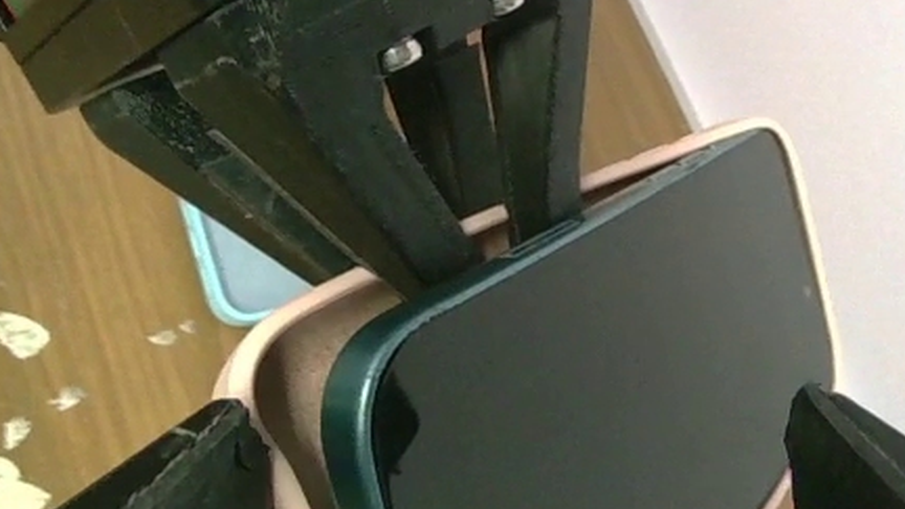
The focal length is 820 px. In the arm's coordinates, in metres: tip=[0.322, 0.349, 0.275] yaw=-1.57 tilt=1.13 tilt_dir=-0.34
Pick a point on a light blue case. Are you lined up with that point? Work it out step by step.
Light blue case: at (244, 281)
Going straight down, the gripper lands at: (489, 456)
Offset right in the picture ≈ 0.028 m (measured in the arm's xy plane; from this camera angle, the point appears left of the landing spot)
Offset up in the picture ≈ 0.119 m
Picture right, in the arm's axes = (cos(yaw), sin(yaw)) = (cos(-1.57), sin(-1.57)) = (0.001, -1.000)
Picture up, in the arm's axes = (-sin(yaw), cos(yaw)) = (1.000, 0.001)
Move = offset right × picture right + offset up × picture up = 0.028 × (0.001, -1.000) + 0.119 × (1.000, 0.001) = (0.119, -0.028) m
Target = tip + move = (0.322, 0.349) + (0.119, -0.028) = (0.441, 0.321) m
Length of the move = √(0.119² + (-0.028)²) = 0.122 m
Lined up (within 0.02 m)? 0.122 ≥ 0.02, so no
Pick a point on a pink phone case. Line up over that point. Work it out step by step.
Pink phone case: at (281, 361)
Going straight down, the gripper lands at: (489, 456)
Offset right in the picture ≈ -0.024 m
Offset up in the picture ≈ 0.010 m
Picture right, in the arm's axes = (cos(yaw), sin(yaw)) = (cos(-1.57), sin(-1.57)) = (0.001, -1.000)
Picture up, in the arm's axes = (-sin(yaw), cos(yaw)) = (1.000, 0.001)
Move = offset right × picture right + offset up × picture up = -0.024 × (0.001, -1.000) + 0.010 × (1.000, 0.001) = (0.010, 0.024) m
Target = tip + move = (0.322, 0.349) + (0.010, 0.024) = (0.332, 0.373) m
Length of the move = √(0.010² + 0.024²) = 0.026 m
Lined up before moving (within 0.02 m)? 0.026 ≥ 0.02, so no
